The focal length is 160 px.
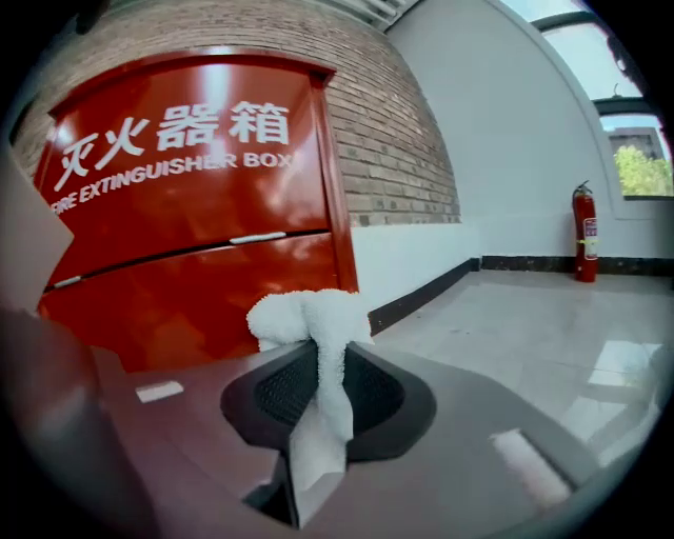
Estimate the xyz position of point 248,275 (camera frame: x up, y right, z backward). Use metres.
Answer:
(-0.007, -0.059, -0.101)

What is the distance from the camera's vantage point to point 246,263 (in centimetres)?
10.1

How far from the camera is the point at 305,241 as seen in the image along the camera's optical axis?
4.82 inches

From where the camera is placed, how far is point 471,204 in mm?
874

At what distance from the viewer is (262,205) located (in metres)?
0.10

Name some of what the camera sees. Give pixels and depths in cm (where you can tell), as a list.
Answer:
- red fire extinguisher (585, 232)
- cloth (311, 315): 10.0 cm

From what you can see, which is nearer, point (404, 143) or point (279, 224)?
point (279, 224)

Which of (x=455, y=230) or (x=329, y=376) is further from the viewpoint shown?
(x=455, y=230)

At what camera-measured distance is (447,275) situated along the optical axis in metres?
0.70

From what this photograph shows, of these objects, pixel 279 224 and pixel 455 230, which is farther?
pixel 455 230

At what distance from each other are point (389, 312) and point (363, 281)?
0.14 metres

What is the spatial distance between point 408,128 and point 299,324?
103.2cm

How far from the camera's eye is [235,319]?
96mm

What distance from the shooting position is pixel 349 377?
0.09 metres

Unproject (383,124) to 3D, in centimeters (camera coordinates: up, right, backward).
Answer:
(62.9, 22.1, -56.2)

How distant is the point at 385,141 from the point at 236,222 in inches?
29.16

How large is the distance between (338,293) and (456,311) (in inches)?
23.99

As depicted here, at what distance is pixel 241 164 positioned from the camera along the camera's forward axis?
0.09 m
